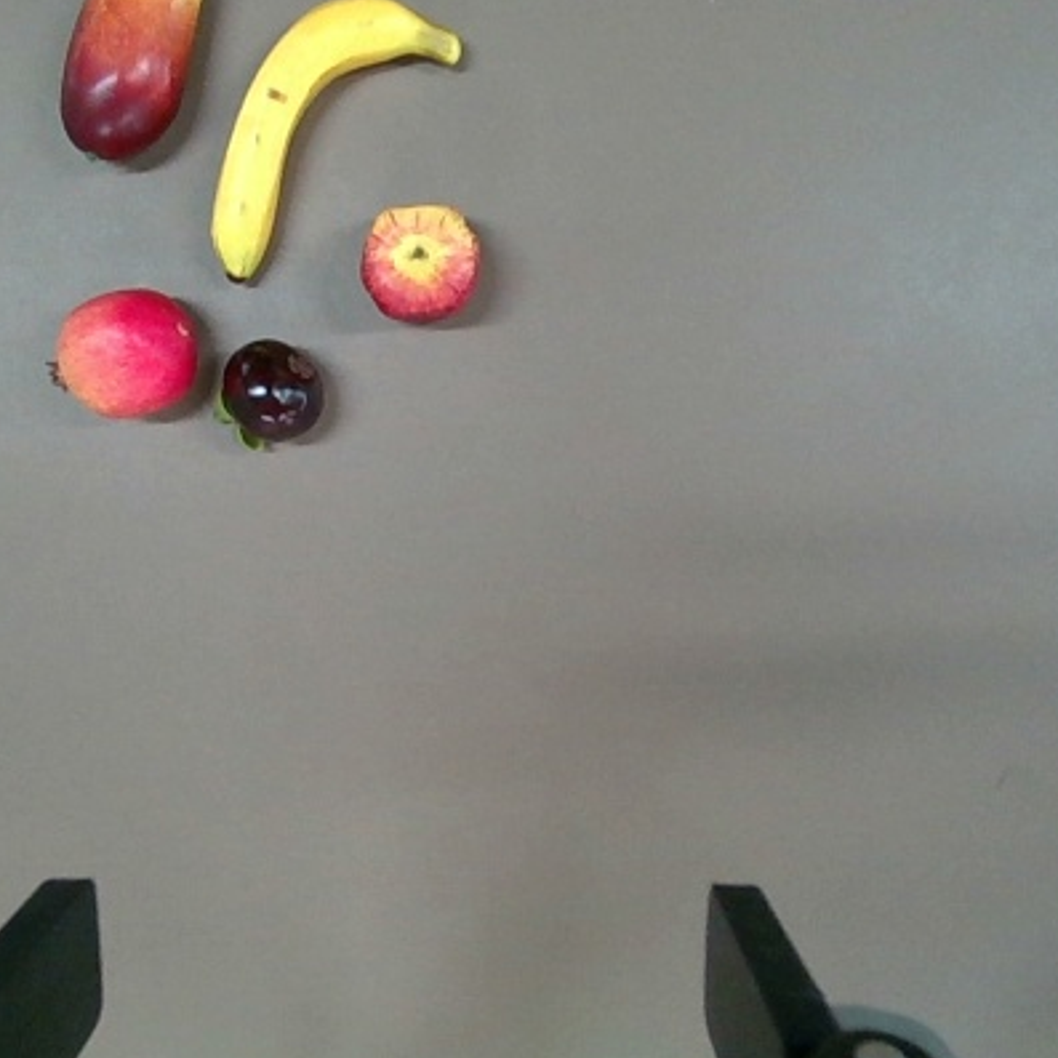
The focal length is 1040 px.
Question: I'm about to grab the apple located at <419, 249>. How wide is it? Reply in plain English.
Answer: About 0.064 meters.

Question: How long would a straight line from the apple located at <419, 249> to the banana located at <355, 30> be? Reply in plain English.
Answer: It's about 0.135 meters.

